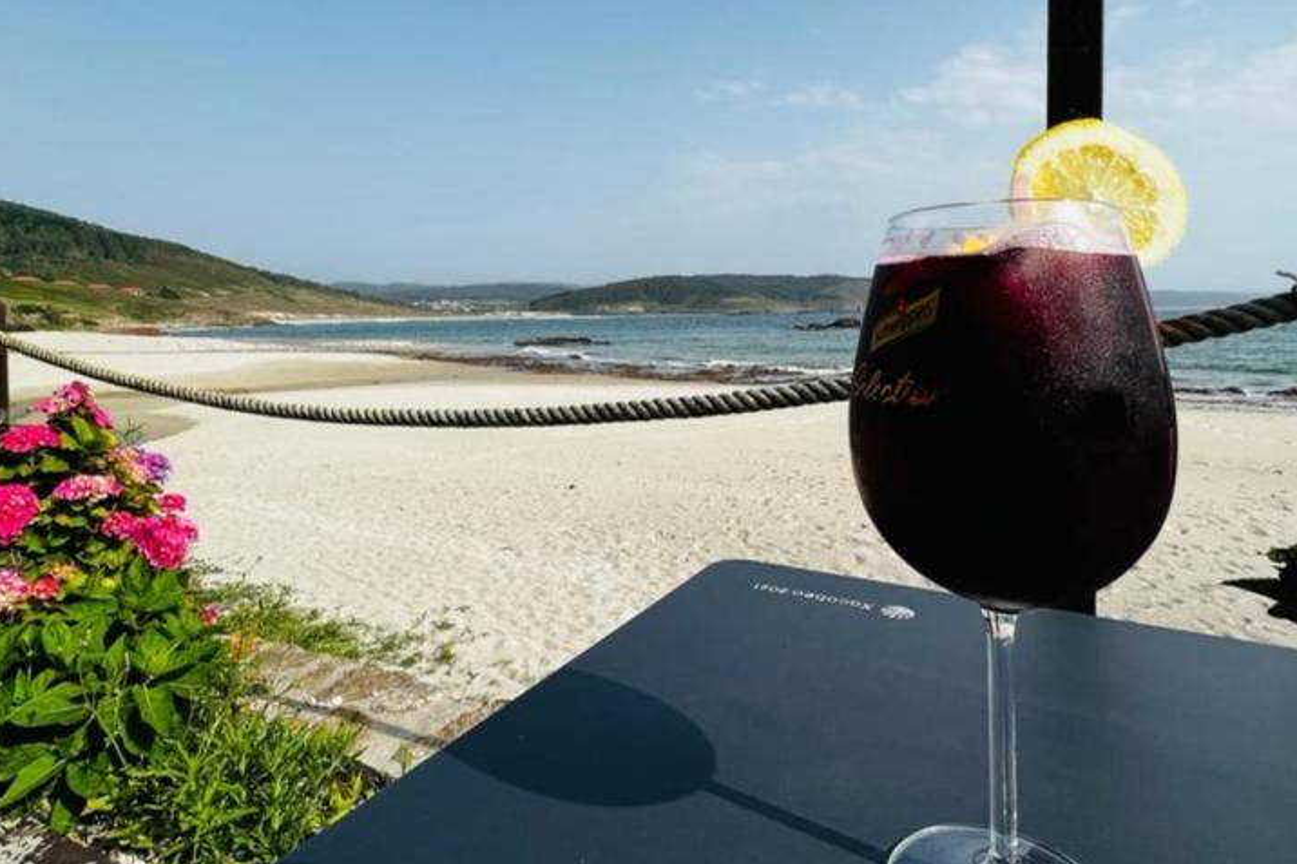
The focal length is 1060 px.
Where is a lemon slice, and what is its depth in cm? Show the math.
Location: (1107, 180)
Edges: (1029, 140), (1189, 218)
Size in pixels = sqrt((1189 - 1029)**2 + (218 - 140)**2) = 178 px
True size ~ 5.7 cm
Distance from the camera = focal length * true size / size in pixels = 1060 * 5.7 / 178 = 33.9 cm
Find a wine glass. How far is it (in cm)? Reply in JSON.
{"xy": [1011, 529], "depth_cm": 25.7}
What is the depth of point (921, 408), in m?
0.263
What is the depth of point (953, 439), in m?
0.259
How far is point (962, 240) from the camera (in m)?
0.264
